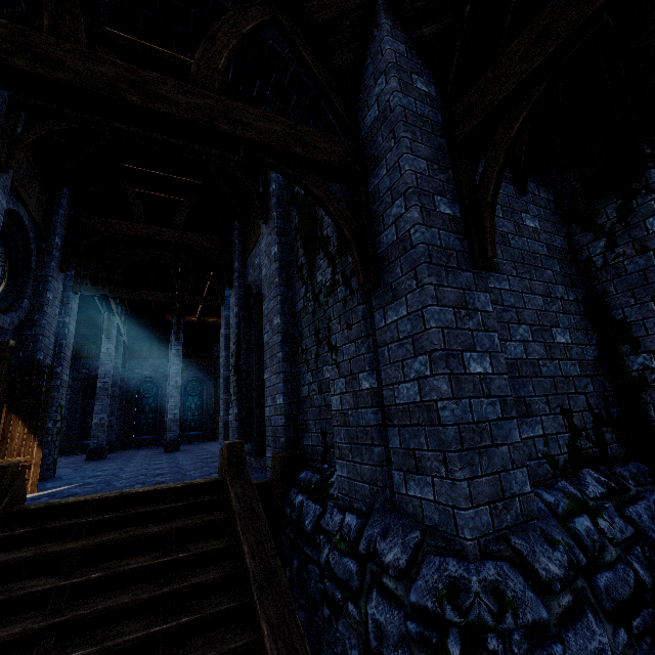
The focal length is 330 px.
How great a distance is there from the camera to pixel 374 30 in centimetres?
363

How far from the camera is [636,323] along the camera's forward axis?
3.81 m

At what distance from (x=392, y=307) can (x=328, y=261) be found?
1584 mm

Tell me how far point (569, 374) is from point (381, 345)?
2.34 m

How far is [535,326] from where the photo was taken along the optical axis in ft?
12.2

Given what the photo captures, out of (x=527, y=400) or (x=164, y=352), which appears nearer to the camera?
(x=527, y=400)

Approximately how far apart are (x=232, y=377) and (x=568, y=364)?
826 cm

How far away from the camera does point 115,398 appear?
18672 mm

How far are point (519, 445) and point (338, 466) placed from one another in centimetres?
197

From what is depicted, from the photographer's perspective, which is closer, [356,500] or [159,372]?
[356,500]

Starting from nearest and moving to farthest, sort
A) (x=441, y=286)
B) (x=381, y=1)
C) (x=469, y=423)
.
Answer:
1. (x=469, y=423)
2. (x=441, y=286)
3. (x=381, y=1)

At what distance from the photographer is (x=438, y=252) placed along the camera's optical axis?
9.36 feet

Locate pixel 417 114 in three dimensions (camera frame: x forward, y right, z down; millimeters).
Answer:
(3275, 896, -2134)

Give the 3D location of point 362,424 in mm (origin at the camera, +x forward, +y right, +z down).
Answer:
(3418, 368, 1009)

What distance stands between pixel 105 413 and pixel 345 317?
15.8m

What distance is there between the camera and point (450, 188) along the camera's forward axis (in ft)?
10.5

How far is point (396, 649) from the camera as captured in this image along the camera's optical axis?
234 centimetres

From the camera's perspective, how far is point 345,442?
3.71 meters

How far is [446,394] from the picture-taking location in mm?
2461

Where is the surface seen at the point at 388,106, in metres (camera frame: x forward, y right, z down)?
(3.30, 0.61, -2.22)

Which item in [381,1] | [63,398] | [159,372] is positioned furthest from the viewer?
[159,372]

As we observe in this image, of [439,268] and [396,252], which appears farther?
[396,252]

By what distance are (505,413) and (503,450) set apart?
295 mm
